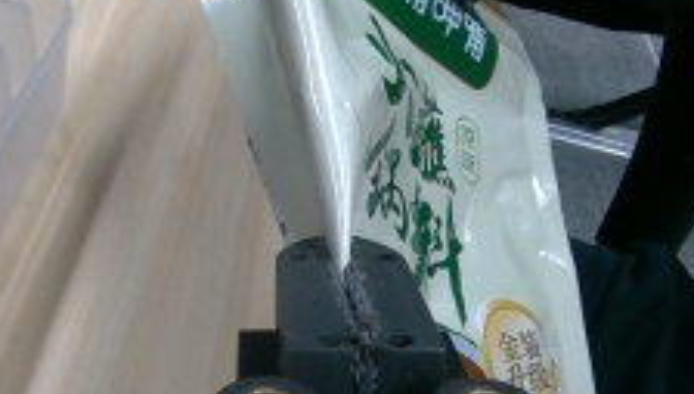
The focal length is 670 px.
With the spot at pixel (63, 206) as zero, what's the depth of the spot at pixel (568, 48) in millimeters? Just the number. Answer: 1614
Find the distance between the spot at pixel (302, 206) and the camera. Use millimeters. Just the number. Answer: 118
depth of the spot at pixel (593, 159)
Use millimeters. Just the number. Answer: 1488
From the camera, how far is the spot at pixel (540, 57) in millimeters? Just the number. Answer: 1788
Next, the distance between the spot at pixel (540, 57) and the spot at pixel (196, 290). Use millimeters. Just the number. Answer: 1687
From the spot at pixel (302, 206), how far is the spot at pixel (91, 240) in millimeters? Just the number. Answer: 145
